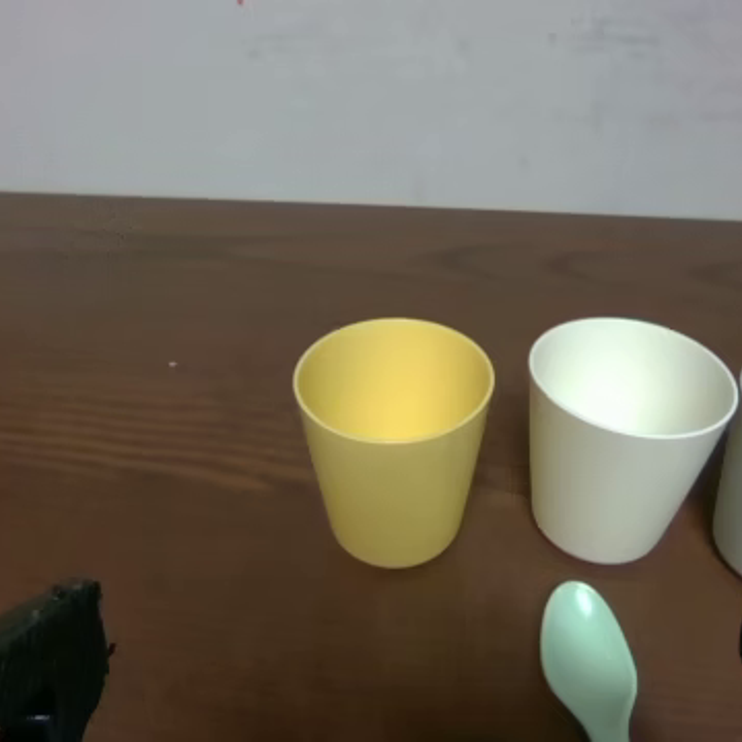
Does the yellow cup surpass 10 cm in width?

Nope

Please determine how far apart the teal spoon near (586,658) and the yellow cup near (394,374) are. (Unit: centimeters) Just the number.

13.5

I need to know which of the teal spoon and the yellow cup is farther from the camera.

yellow cup

